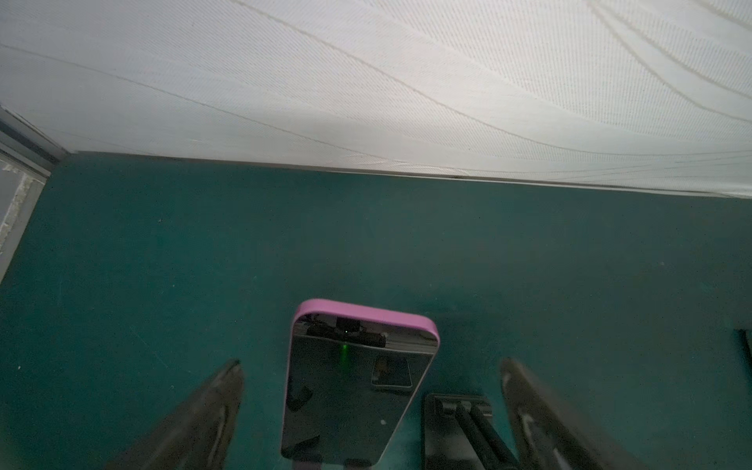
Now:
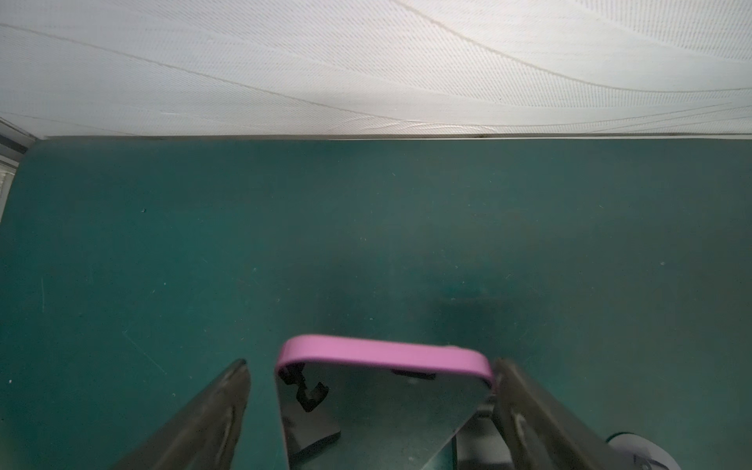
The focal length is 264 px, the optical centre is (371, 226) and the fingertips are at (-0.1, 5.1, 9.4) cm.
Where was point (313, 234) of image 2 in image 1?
[309, 249]
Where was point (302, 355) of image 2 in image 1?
[312, 309]
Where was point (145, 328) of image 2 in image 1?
[151, 324]
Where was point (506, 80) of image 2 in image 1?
[473, 135]
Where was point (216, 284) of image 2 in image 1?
[219, 288]
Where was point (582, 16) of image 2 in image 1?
[524, 95]
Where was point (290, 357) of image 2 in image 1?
[303, 311]
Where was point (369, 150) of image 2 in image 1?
[361, 182]
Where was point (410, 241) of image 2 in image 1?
[393, 261]
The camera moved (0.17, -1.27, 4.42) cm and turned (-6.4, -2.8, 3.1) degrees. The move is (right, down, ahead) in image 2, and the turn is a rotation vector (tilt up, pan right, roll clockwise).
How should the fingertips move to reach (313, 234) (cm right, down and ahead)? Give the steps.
In image 1: (309, 249)
Lens distortion: small, but non-square pixels can throw off triangulation
Depth ≈ 26.4 cm
Right of the camera = (x - centre x) * depth / focal length = (313 - 371) * 26.4 / 264 = -5.8 cm
Down from the camera = (y - centre y) * depth / focal length = (234 - 226) * 26.4 / 264 = 0.8 cm
From the fingertips = (right, down, depth) - fingertips = (-5.8, 0.8, 26.4) - (-0.1, 5.1, 9.4) = (-5.7, -4.3, 17.0) cm
Between the fingers? no
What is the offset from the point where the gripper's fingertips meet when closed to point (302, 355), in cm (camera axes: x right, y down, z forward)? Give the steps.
In image 1: (312, 309)
Lens distortion: small
With the camera's turn undone = (312, 309) rotated by (6.4, 2.8, -3.1) degrees = (330, 280)
Parallax in y = 280 - 355 = -75 px
Pixels from centre = 280 - 226 = 54 px
Depth = (focal length * move down - pixels from centre * move ahead) / parallax = (264 * (-1.27) - 54 * 4.42) / (-75) = (-335.28 - 238.68) / (-75) = -573.96 / (-75) = 7.7 cm
Right of the camera ≈ -2.0 cm
Down from the camera ≈ 3.5 cm
From the fingertips = (right, down, depth) - fingertips = (-2.0, 3.5, 7.7) - (-0.1, 5.1, 9.4) = (-1.9, -1.6, -1.7) cm
Between the fingers? no
